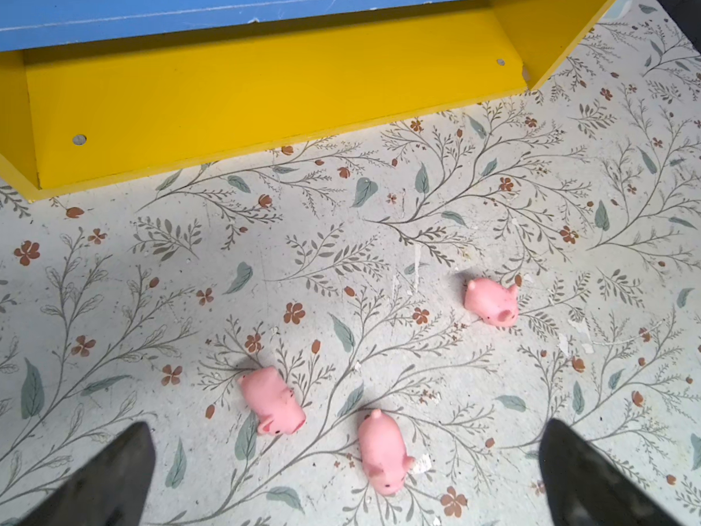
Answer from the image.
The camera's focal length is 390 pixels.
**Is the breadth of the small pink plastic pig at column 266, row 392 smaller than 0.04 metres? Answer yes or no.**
Yes

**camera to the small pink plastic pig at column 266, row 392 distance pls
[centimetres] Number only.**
25.3

